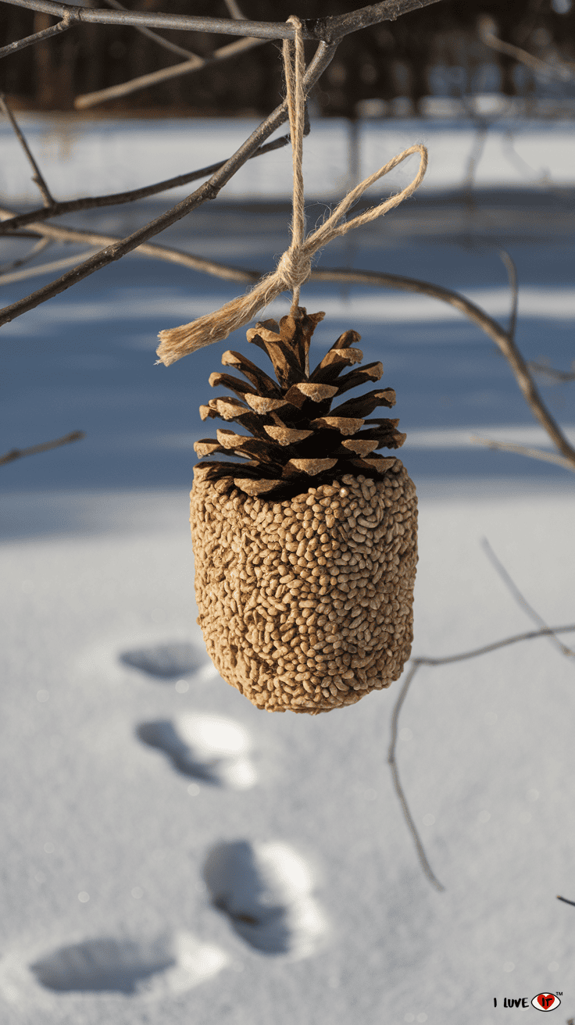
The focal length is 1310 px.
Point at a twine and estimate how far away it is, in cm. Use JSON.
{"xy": [301, 242], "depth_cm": 40.7}
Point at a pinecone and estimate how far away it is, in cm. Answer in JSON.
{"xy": [301, 535], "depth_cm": 43.8}
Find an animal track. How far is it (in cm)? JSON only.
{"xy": [266, 897], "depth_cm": 99.1}
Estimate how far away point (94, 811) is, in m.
1.06
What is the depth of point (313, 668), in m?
0.45
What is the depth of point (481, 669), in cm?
128.3
